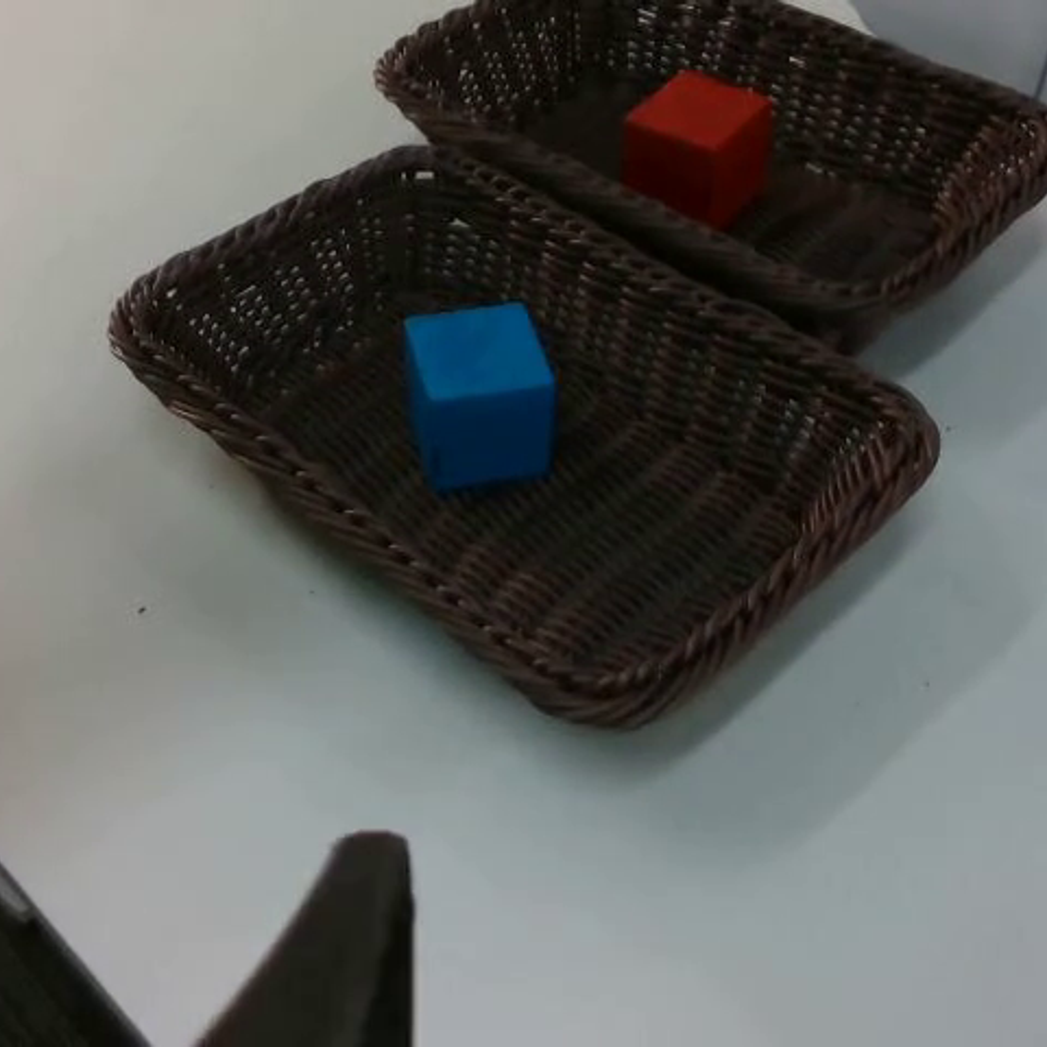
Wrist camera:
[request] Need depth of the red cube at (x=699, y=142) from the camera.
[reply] As far as I can tell, the red cube at (x=699, y=142) is 59.6 centimetres from the camera.
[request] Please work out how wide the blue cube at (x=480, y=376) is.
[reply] For the blue cube at (x=480, y=376), the width is 5.4 centimetres.
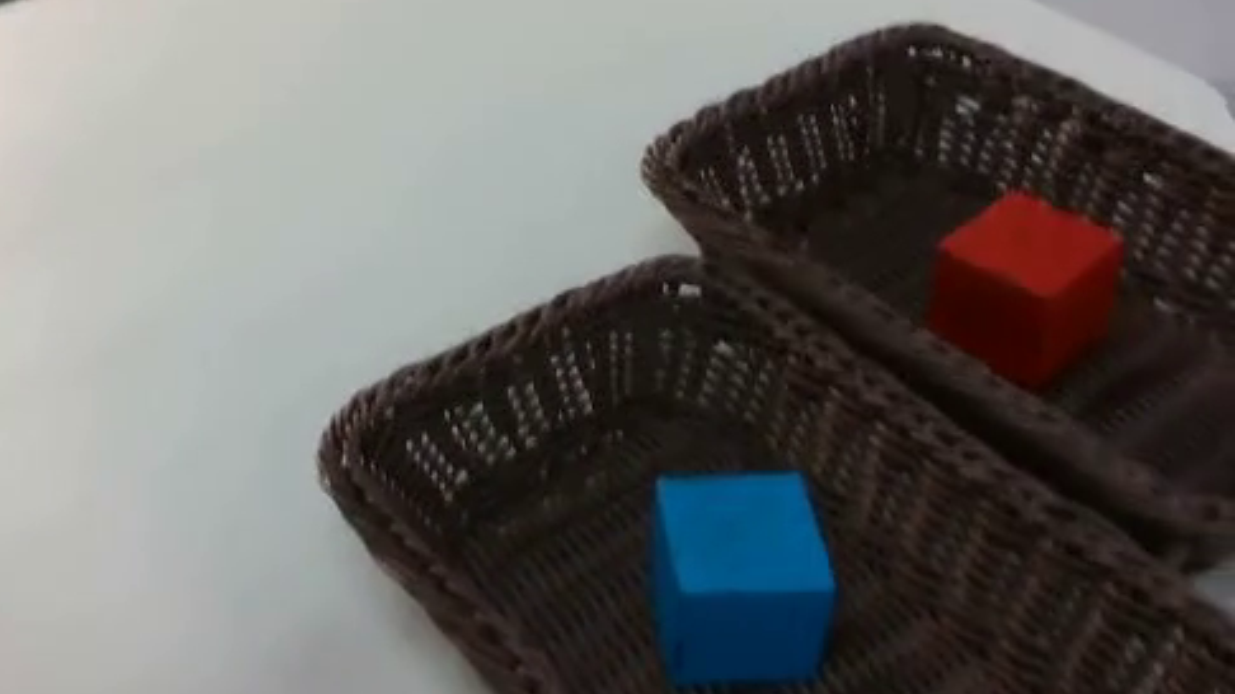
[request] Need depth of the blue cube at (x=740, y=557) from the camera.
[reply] As far as I can tell, the blue cube at (x=740, y=557) is 49.4 centimetres from the camera.
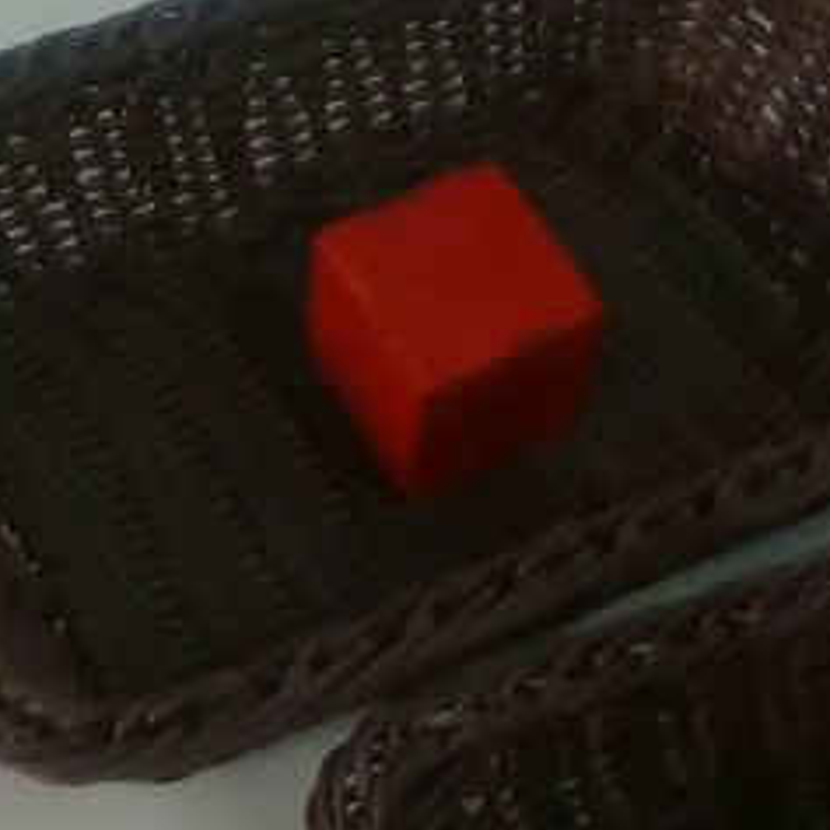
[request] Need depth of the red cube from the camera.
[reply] As far as I can tell, the red cube is 48.3 centimetres from the camera.
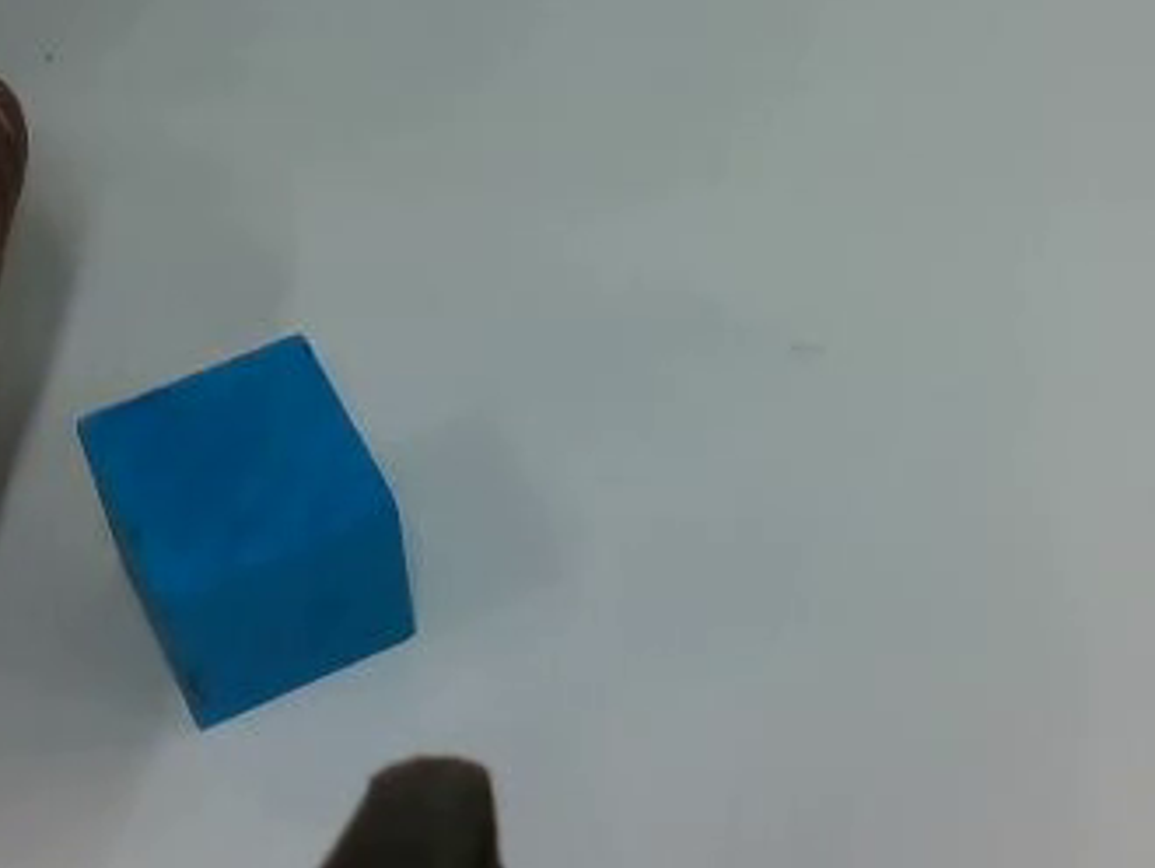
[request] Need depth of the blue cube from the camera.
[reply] As far as I can tell, the blue cube is 41.2 centimetres from the camera.
